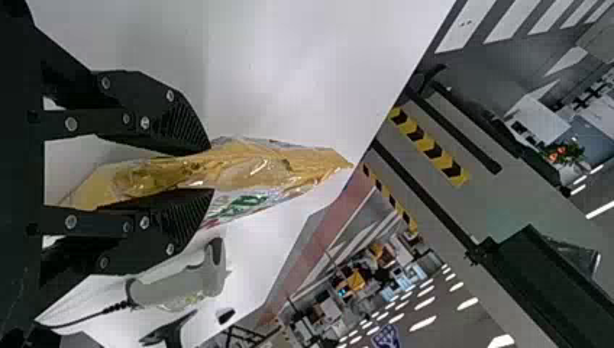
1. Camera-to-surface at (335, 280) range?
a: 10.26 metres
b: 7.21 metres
a
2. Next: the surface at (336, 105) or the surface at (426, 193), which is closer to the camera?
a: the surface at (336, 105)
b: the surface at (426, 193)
a
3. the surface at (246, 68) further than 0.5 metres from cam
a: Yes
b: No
b
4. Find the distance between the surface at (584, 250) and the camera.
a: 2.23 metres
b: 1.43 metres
b
